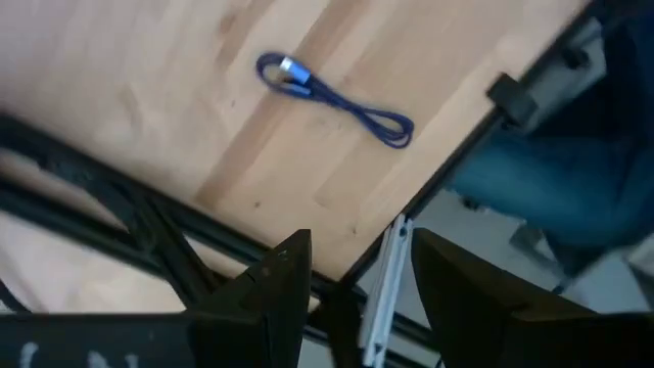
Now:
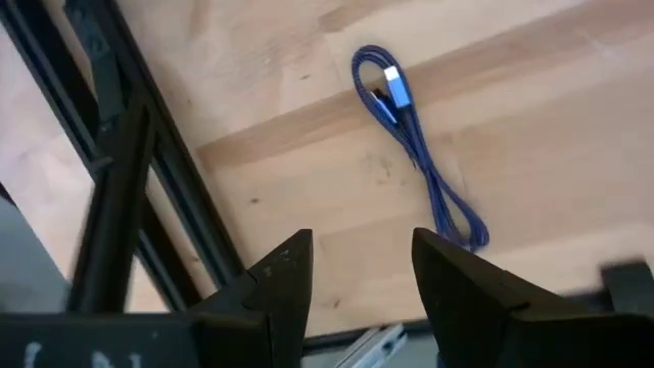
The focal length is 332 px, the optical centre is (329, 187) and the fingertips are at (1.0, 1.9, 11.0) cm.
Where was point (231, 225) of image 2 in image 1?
[253, 233]
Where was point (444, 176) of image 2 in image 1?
[362, 104]
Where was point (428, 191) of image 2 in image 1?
[359, 120]
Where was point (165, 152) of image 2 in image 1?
[182, 218]
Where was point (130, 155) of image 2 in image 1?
[169, 239]
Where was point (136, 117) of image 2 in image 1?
[147, 204]
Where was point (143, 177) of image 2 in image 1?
[189, 247]
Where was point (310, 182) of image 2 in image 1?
[283, 167]
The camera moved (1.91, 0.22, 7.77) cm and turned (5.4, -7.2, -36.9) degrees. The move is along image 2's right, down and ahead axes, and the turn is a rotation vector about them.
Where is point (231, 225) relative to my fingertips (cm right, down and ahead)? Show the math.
In image 1: (253, 233)
Lens distortion: small
Corrected for the turn = (253, 233) rotated by (-5.4, 7.2, 36.9) degrees = (271, 220)
Parallax in x = 271 - 231 = 40 px
Pixels from centre = 271 - 329 = -58 px
Depth = (focal length · move right - pixels from centre · move ahead) / parallax = (332 · 1.91 - (-58) · 7.77) / 40 = (634.12 - (-450.66)) / 40 = 1084.78 / 40 = 27.1 cm
Right of the camera = (x - centre x) · depth / focal length = (231 - 329) · 27.1 / 332 = -8.0 cm
Down from the camera = (y - centre y) · depth / focal length = (225 - 187) · 27.1 / 332 = 3.1 cm
Offset = (right, down, depth) - fingertips = (-8.0, 3.1, 27.1) - (1.0, 1.9, 11.0) = (-9.0, 1.2, 16.1) cm
If I closed now, would that point be between the fingertips? no
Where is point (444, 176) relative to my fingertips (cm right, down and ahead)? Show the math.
In image 1: (362, 104)
Lens distortion: small
Corrected for the turn = (362, 104) rotated by (-5.4, 7.2, 36.9) degrees = (436, 182)
Parallax in x = 436 - 444 = -8 px, too small to triangulate
Estimated depth ≈ 23.3 cm
Right of the camera = (x - centre x) · depth / focal length = (444 - 329) · 23.3 / 332 = 8.1 cm
Down from the camera = (y - centre y) · depth / focal length = (176 - 187) · 23.3 / 332 = -0.8 cm
Offset = (right, down, depth) - fingertips = (8.1, -0.8, 23.3) - (1.0, 1.9, 11.0) = (7.1, -2.7, 12.3) cm
If I closed now, would that point be between the fingertips? no
